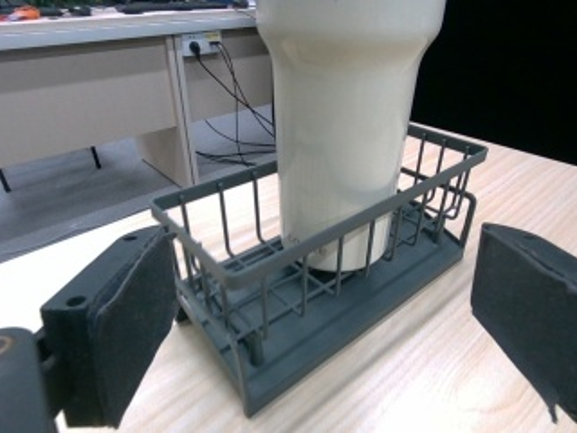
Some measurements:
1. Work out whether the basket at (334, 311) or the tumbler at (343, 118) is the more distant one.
The basket is further away.
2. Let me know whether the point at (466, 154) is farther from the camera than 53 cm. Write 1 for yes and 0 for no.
0
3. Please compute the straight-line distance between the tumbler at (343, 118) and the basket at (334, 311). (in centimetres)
The distance is about 13.4 cm.
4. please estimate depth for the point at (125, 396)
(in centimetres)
Looks like 7.5 cm.
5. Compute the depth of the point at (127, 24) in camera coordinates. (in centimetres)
132.3 cm or so.
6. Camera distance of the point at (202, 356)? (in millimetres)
Roughly 259 mm.
